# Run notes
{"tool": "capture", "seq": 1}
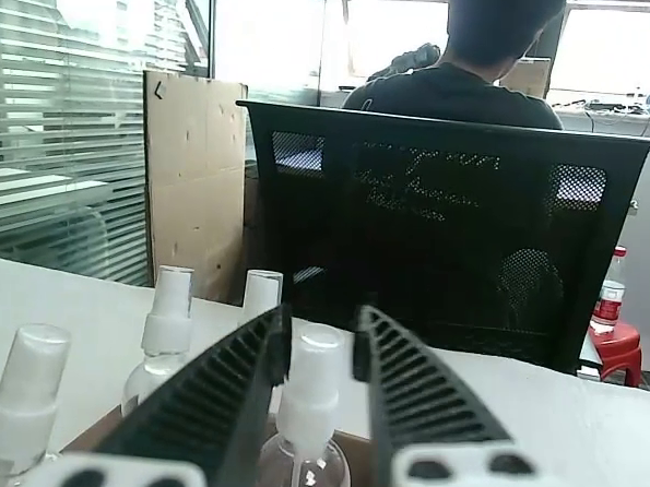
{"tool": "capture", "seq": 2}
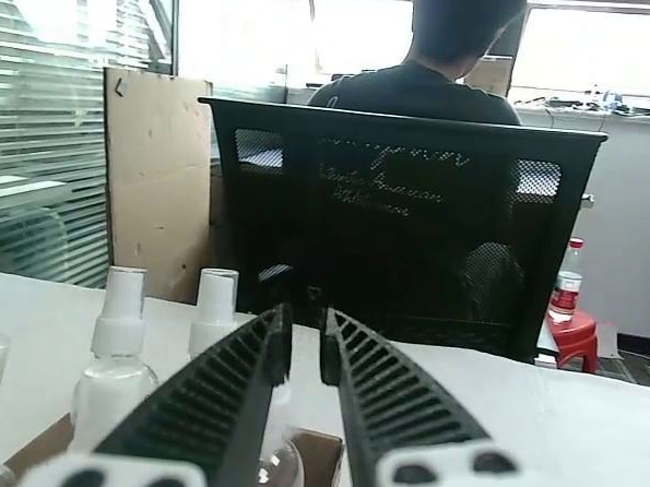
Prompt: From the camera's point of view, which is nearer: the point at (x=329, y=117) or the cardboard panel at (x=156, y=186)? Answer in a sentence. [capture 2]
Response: Of the point at (x=329, y=117) and the cardboard panel at (x=156, y=186), the lower depth value goes to the point at (x=329, y=117).

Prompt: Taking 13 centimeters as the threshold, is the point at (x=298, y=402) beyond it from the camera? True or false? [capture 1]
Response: true

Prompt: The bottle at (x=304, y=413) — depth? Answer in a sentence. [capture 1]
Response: The bottle at (x=304, y=413) lies at roughly 18.9 centimeters from the camera.

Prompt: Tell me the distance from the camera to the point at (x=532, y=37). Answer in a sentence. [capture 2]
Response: Measured from the camera, the point at (x=532, y=37) is 212.0 centimeters away.

